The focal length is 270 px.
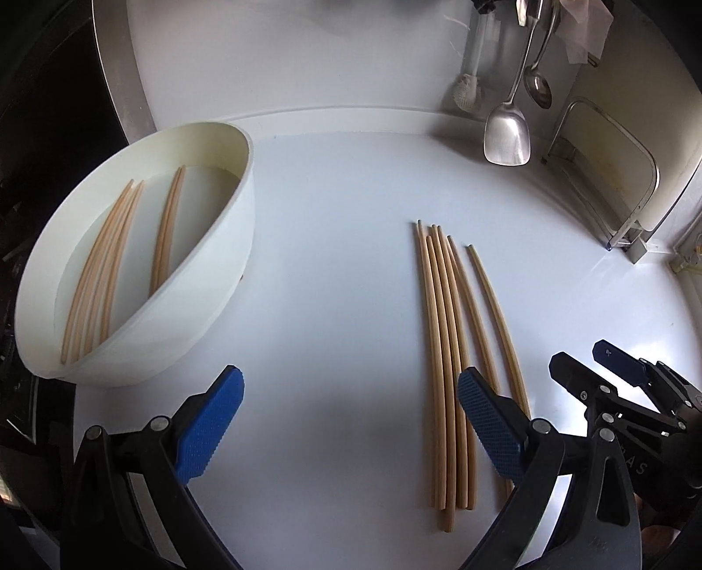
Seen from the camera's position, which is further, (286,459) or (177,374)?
(177,374)

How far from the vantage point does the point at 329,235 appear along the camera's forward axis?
0.777 feet

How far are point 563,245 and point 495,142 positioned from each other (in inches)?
6.61

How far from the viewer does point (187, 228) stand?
0.206 metres

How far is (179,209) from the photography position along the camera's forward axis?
8.65 inches

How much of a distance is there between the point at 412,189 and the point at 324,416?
9.60 inches

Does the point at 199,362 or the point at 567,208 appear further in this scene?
the point at 567,208

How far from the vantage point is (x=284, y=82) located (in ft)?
0.914

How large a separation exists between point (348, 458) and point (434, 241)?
0.192 m

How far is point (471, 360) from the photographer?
180 millimetres

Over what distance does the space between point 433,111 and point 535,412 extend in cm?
41.3

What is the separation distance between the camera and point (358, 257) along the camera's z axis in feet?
0.735

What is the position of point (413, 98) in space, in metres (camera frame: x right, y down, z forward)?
(0.095, -0.290, 0.318)

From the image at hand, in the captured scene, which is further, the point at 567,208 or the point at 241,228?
the point at 567,208

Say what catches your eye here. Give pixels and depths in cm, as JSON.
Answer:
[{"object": "white bowl", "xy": [210, 272], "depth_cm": 14.2}]

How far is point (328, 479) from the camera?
5.39 inches

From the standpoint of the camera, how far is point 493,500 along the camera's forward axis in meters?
0.124

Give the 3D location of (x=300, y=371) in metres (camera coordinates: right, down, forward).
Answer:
(-0.034, 0.053, 0.173)
